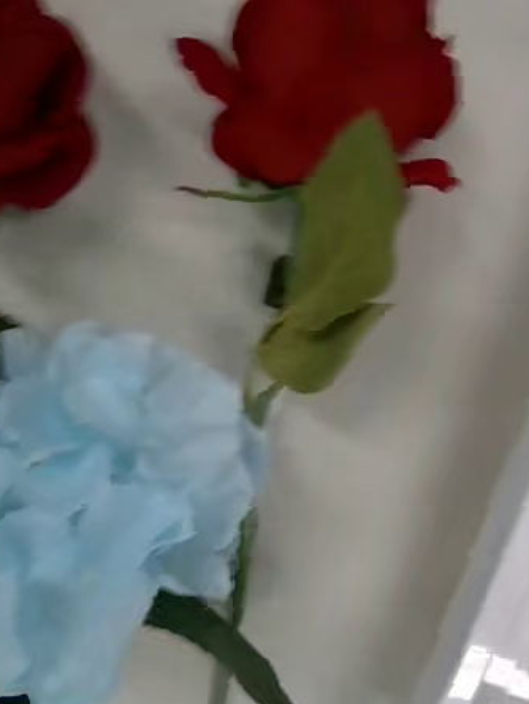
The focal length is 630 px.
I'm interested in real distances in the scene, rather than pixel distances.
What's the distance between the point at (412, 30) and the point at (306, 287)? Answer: roughly 7.9 cm
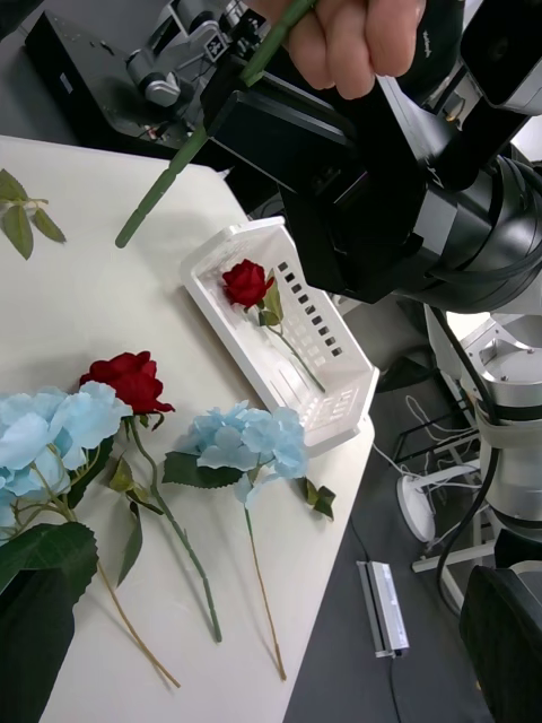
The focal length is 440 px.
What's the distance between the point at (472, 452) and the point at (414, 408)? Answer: roughly 62.7 cm
